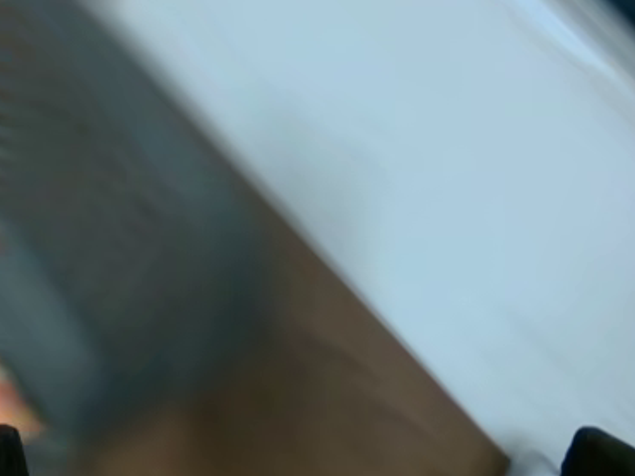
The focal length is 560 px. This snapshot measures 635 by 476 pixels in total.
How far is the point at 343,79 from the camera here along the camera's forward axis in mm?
569

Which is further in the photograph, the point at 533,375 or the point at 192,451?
the point at 533,375

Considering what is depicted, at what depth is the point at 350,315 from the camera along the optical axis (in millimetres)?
654

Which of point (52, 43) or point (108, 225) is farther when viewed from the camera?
point (108, 225)

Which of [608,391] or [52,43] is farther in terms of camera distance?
[608,391]

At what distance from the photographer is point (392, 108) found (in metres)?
0.55

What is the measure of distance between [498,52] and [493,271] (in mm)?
207

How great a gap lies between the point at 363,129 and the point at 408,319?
0.739 ft

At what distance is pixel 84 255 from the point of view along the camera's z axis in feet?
1.41

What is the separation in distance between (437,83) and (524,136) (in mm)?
91

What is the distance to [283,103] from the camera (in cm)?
62.4

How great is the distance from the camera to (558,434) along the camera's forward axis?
0.59 m

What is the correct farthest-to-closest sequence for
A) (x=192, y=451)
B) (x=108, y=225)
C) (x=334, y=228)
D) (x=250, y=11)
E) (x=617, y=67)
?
(x=334, y=228)
(x=250, y=11)
(x=192, y=451)
(x=617, y=67)
(x=108, y=225)

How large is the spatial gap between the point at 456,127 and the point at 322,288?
0.24 m

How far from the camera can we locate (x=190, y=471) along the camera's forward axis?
0.48 m

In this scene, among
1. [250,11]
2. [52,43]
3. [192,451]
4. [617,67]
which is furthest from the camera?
[250,11]

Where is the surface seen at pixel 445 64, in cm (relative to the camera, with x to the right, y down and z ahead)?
(11.3, -15.3, 50.4)

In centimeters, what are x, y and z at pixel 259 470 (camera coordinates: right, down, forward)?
(-5.5, 21.8, 51.0)

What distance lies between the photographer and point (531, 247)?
0.53 m

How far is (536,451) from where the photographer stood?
0.62 meters

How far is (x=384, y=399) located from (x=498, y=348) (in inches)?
5.34

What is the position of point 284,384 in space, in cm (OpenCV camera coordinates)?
(-3.4, 15.1, 56.7)

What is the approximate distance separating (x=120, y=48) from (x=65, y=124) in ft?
0.29
